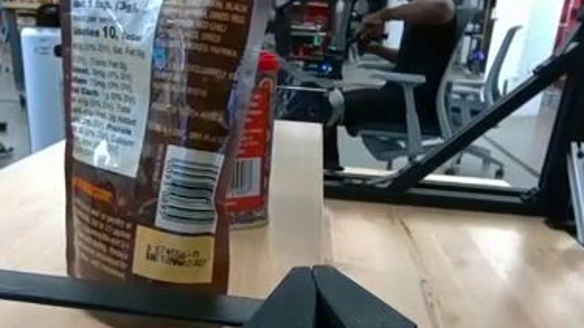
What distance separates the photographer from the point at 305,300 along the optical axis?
0.277ft

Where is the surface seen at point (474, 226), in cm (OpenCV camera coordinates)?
(26.3, 9.1, 73.6)

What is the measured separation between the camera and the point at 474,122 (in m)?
0.77

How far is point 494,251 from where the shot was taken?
2.155 feet

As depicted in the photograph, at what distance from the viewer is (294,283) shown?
9.3 cm

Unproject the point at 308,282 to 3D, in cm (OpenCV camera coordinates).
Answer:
(0.3, 2.2, 9.4)

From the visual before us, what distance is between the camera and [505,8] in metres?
4.35

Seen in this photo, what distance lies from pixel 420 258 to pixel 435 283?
6.1 cm

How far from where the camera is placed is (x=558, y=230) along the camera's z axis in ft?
2.46

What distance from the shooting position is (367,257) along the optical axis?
610 millimetres

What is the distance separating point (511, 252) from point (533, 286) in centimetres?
8.9

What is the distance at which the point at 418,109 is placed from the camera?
116.41 inches

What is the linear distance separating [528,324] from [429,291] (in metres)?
0.10

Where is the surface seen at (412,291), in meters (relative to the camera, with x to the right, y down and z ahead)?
(0.129, 0.137, 0.539)

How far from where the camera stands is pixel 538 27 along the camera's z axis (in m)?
4.29
